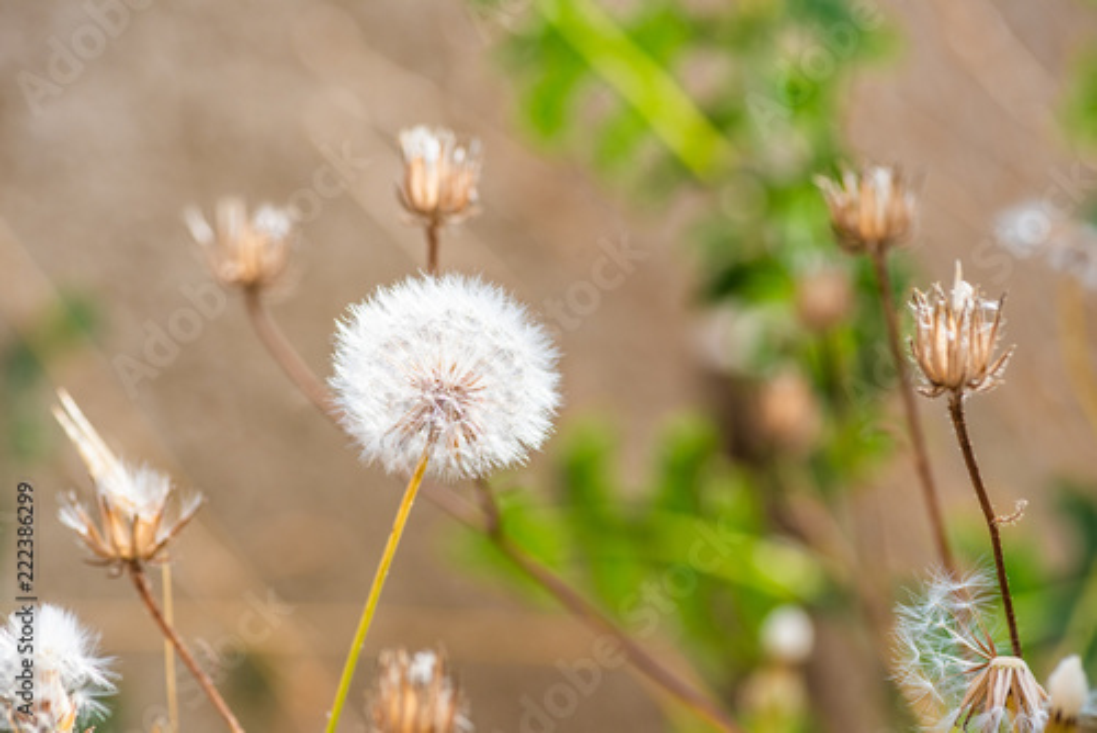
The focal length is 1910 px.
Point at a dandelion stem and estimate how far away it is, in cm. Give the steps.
Position in the image: (909, 411)
Opposite edges: (878, 244), (948, 569)
Apparent size = sqrt((948 - 878)^2 + (569 - 244)^2) = 332 px
Physical size ≈ 5.8 cm
Depth = focal length * physical size / apparent size = 1910 * 5.8 / 332 = 33.4 cm
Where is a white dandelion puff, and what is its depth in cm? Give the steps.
Position in the image: (444, 378)
Opposite edges: (336, 352), (558, 402)
Apparent size = sqrt((558 - 336)^2 + (402 - 352)^2) = 228 px
Physical size ≈ 3.5 cm
Depth = focal length * physical size / apparent size = 1910 * 3.5 / 228 = 29.3 cm
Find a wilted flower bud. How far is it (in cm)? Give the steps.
Position in the image: (121, 499)
Opposite edges: (60, 393), (161, 560)
Apparent size = sqrt((161 - 60)^2 + (560 - 393)^2) = 195 px
Physical size ≈ 2.9 cm
Depth = focal length * physical size / apparent size = 1910 * 2.9 / 195 = 28.4 cm
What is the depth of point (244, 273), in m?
0.35
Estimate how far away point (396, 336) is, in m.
0.29
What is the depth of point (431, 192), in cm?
31.9
